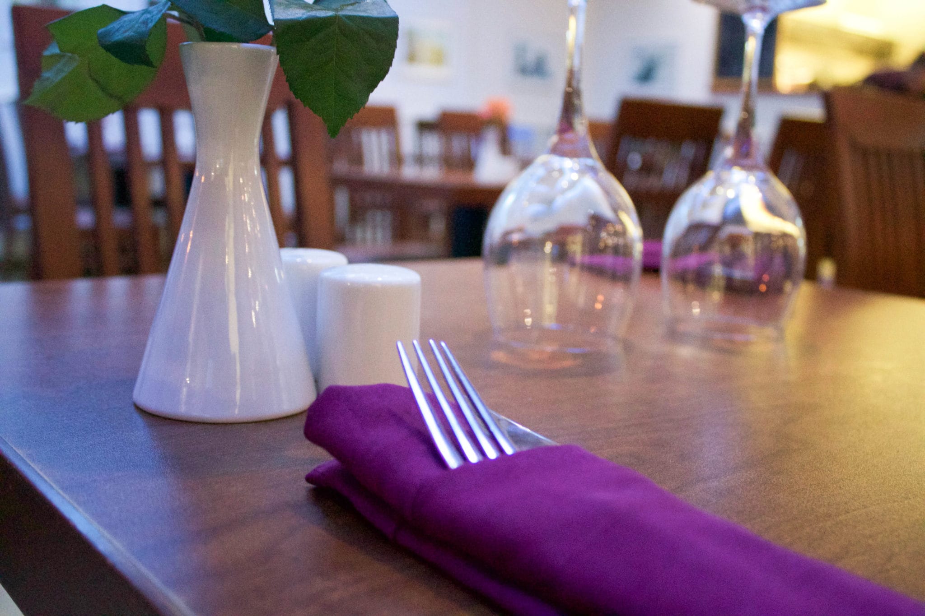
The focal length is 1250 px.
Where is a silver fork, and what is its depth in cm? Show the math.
Pixel: (477, 421)
Edges: (396, 344), (509, 454)
Apparent span = sqrt((509 - 396)**2 + (454 - 344)**2) = 158 px
True span ~ 5.7 cm
Distance from the camera = focal length * true span / apparent span = 1250 * 5.7 / 158 = 45.1 cm
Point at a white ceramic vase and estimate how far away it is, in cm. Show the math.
Pixel: (225, 264)
Edges: (225, 419), (230, 45)
Apparent span = sqrt((230 - 225)**2 + (419 - 45)**2) = 374 px
True span ~ 14.8 cm
Distance from the camera = focal length * true span / apparent span = 1250 * 14.8 / 374 = 49.5 cm
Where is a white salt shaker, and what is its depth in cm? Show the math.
Pixel: (308, 290)
Edges: (307, 248), (315, 380)
Apparent span = sqrt((315 - 307)**2 + (380 - 248)**2) = 132 px
True span ~ 5.8 cm
Distance from the camera = focal length * true span / apparent span = 1250 * 5.8 / 132 = 54.9 cm
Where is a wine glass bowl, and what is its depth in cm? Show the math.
Pixel: (562, 257)
Edges: (553, 349), (570, 157)
Apparent span = sqrt((570 - 553)**2 + (349 - 157)**2) = 193 px
True span ~ 10.1 cm
Distance from the camera = focal length * true span / apparent span = 1250 * 10.1 / 193 = 65.4 cm
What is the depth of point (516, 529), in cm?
38.7
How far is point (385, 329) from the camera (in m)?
0.510
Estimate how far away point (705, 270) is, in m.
0.724
